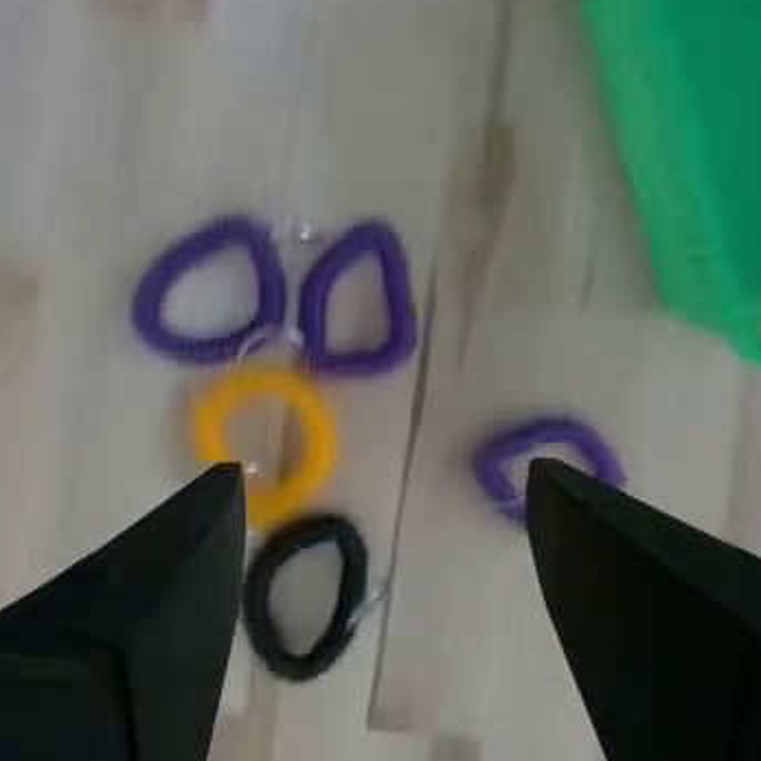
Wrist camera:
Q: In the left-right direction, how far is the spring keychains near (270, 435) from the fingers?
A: left: 0.032 m
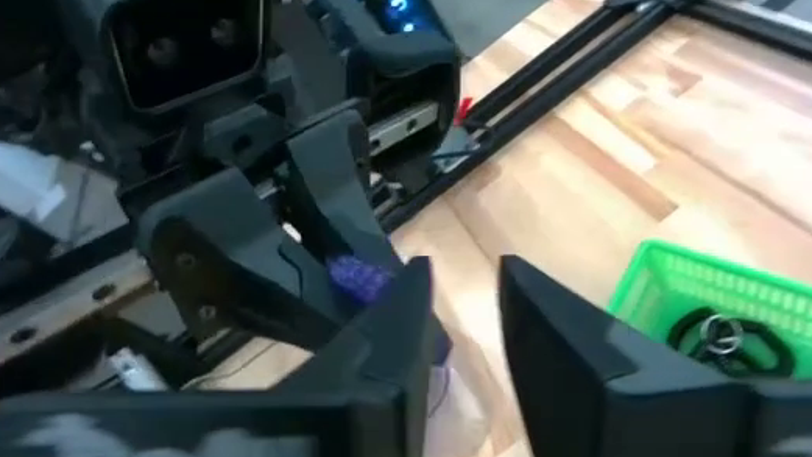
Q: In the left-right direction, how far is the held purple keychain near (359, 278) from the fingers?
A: left: 0.028 m
